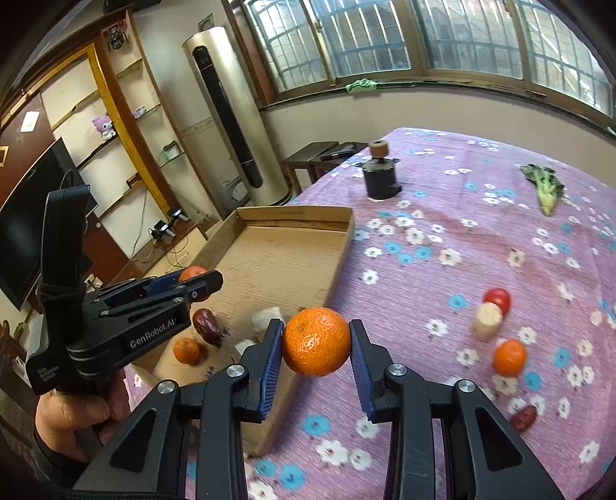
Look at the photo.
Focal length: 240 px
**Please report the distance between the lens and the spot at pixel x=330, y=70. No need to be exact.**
I'd estimate 122 centimeters.

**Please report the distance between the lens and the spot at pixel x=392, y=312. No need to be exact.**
I'd estimate 23 centimeters.

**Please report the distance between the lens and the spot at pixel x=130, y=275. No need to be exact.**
I'd estimate 142 centimeters.

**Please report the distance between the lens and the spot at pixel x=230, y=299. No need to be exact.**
I'd estimate 29 centimeters.

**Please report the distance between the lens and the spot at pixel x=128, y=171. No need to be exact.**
I'd estimate 135 centimeters.

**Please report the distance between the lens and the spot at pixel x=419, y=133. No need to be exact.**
I'd estimate 55 centimeters.

